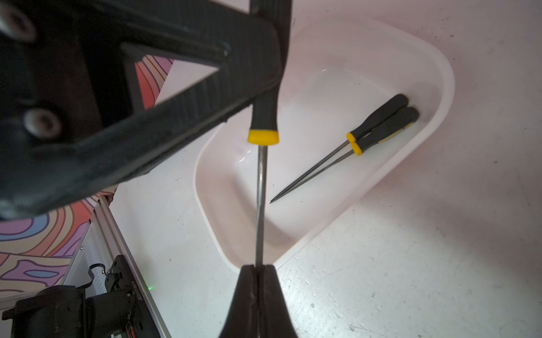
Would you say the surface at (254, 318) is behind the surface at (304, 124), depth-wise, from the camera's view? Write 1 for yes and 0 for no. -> 0
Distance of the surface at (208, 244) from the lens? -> 11.8 inches
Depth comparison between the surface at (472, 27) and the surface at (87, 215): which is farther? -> the surface at (87, 215)
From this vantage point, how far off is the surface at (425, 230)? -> 6.8 inches
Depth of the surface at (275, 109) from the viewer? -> 2.8 inches
